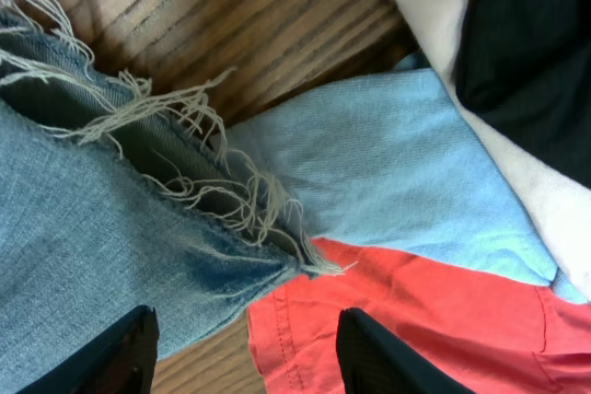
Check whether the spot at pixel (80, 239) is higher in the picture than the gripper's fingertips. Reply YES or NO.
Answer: YES.
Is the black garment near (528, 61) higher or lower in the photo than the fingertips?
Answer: Higher.
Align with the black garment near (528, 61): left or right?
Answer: Right.
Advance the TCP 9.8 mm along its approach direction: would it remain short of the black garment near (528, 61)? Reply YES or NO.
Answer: YES.
